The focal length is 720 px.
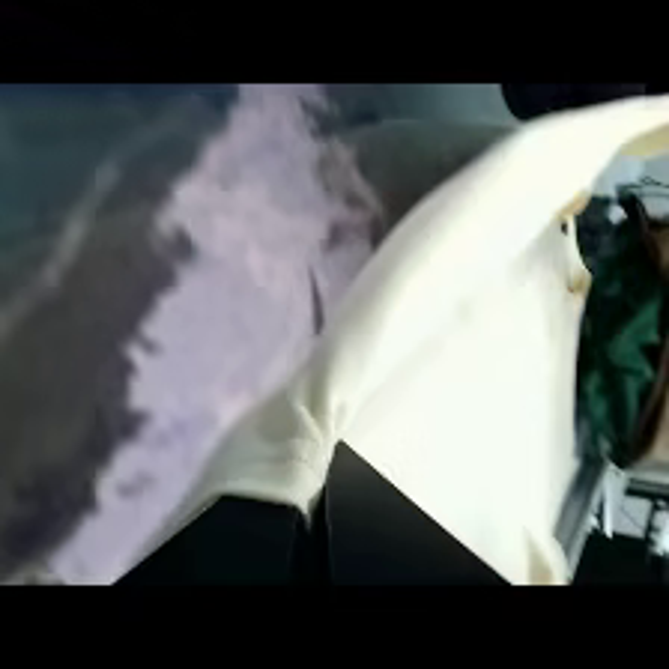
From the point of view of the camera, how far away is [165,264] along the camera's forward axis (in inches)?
10.57

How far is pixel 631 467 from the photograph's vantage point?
3.175 feet

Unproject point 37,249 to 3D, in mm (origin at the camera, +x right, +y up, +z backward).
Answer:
(-85, 30, -223)

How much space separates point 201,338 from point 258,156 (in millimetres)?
84

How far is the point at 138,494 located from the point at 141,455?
0.01 metres

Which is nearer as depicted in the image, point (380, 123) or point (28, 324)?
point (28, 324)

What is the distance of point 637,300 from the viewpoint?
801 mm

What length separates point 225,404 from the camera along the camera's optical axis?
0.30m

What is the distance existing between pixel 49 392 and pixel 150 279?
0.06 meters

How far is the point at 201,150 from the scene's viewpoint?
0.28 meters

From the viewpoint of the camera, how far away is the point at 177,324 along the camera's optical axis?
0.28 m

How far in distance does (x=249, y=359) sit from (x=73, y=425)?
0.10m

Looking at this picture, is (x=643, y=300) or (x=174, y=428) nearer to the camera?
(x=174, y=428)

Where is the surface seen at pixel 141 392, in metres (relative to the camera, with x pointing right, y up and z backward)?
(-0.062, -0.017, -0.263)

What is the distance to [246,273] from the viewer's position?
1.014 feet

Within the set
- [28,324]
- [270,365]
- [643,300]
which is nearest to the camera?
[28,324]

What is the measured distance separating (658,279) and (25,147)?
758 mm

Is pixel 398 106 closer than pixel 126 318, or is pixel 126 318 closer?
pixel 126 318

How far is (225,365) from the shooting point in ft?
0.99

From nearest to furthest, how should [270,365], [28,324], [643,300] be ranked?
1. [28,324]
2. [270,365]
3. [643,300]

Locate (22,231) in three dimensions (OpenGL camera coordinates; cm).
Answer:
(-8.8, 3.5, -21.8)

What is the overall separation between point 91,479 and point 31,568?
1.32 inches

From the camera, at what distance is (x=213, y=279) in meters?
0.29
